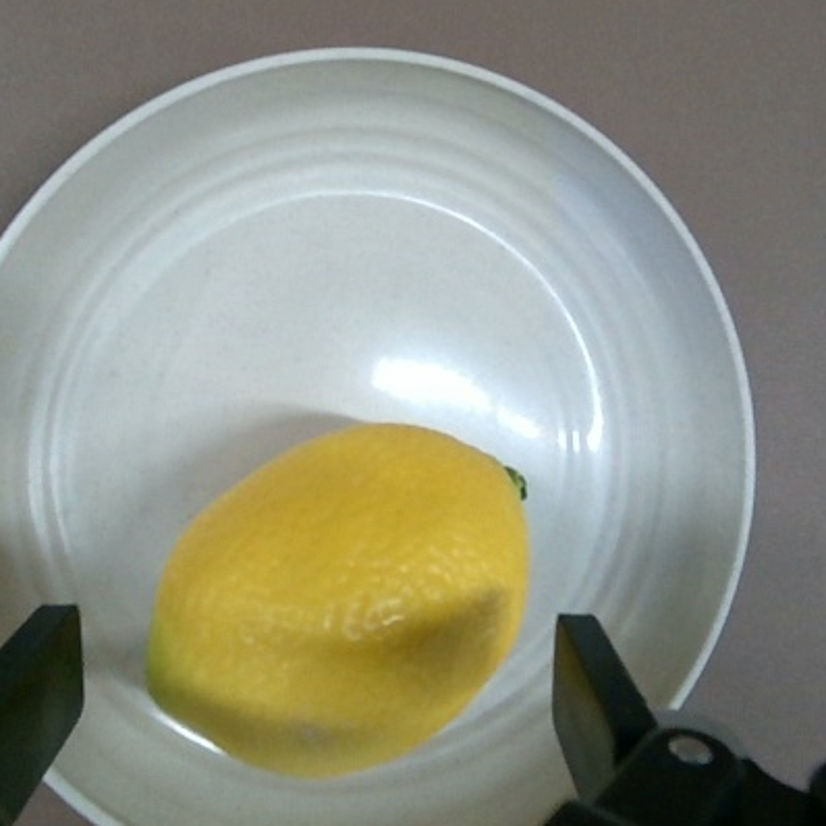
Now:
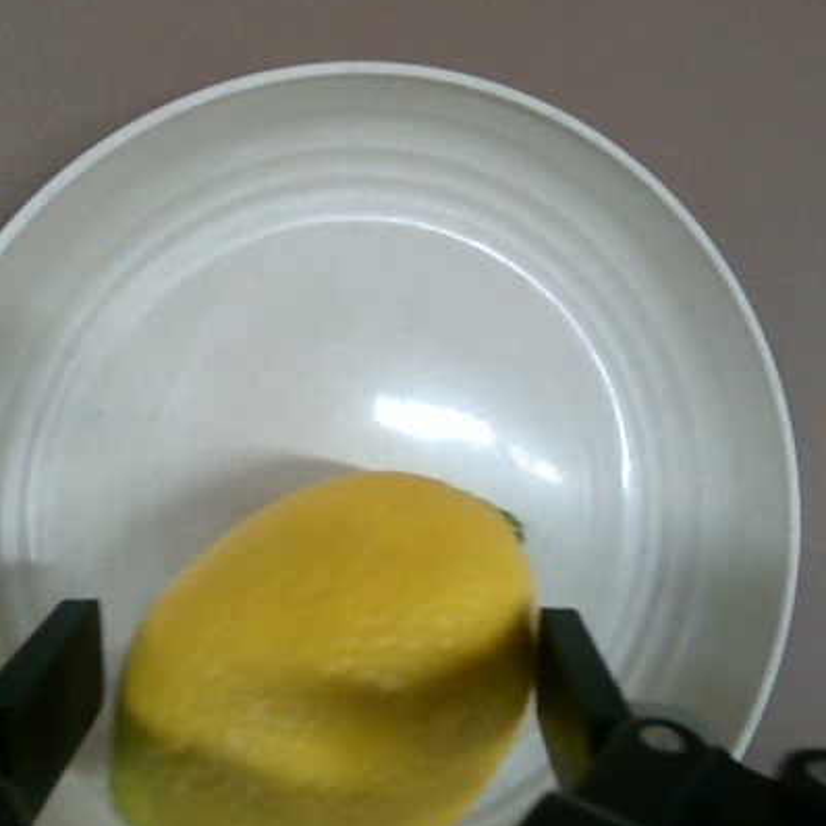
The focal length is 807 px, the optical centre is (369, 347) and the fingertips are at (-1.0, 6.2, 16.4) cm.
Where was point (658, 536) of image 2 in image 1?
[627, 484]
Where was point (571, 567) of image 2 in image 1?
[546, 512]
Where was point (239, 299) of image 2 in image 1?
[240, 268]
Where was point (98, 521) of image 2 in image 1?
[115, 470]
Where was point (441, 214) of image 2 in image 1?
[426, 188]
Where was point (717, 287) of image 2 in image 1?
[682, 256]
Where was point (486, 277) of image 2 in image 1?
[468, 245]
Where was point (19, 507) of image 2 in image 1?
[44, 457]
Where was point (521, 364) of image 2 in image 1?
[501, 326]
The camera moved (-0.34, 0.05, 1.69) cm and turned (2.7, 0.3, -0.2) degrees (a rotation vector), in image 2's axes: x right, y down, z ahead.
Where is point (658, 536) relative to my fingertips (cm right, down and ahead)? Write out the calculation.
Same point in image 1: (627, 484)
Lens distortion: small
Without the rotation = (627, 484) rotated by (-2.7, -0.3, 0.2) degrees = (624, 524)
Parallax in x = 624 - 658 = -34 px
Pixels from centre = 624 - 369 = 255 px
Depth = (focal length * move right - pixels from centre * move ahead) / parallax = (807 * (-0.34) - 255 * 1.69) / (-34) = (-274.38 - 430.95) / (-34) = -705.33 / (-34) = 20.7 cm
Right of the camera = (x - centre x) * depth / focal length = (658 - 369) * 20.7 / 807 = 7.4 cm
Down from the camera = (y - centre y) * depth / focal length = (536 - 347) * 20.7 / 807 = 4.8 cm
Offset = (right, down, depth) - fingertips = (7.4, 4.8, 20.7) - (-1.0, 6.2, 16.4) = (8.4, -1.4, 4.3) cm
Between the fingers? no
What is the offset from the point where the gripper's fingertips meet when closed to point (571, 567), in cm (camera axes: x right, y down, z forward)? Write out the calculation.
Same point in image 1: (546, 512)
Lens distortion: small
Without the rotation = (546, 512) rotated by (-2.7, -0.3, 0.2) degrees = (543, 552)
Parallax in x = 543 - 571 = -28 px
Pixels from centre = 543 - 369 = 174 px
Depth = (focal length * move right - pixels from centre * move ahead) / parallax = (807 * (-0.34) - 174 * 1.69) / (-28) = (-274.38 - 294.06) / (-28) = -568.44 / (-28) = 20.3 cm
Right of the camera = (x - centre x) * depth / focal length = (571 - 369) * 20.3 / 807 = 5.1 cm
Down from the camera = (y - centre y) * depth / focal length = (567 - 347) * 20.3 / 807 = 5.5 cm
Offset = (right, down, depth) - fingertips = (5.1, 5.5, 20.3) - (-1.0, 6.2, 16.4) = (6.1, -0.7, 3.9) cm
Between the fingers? no
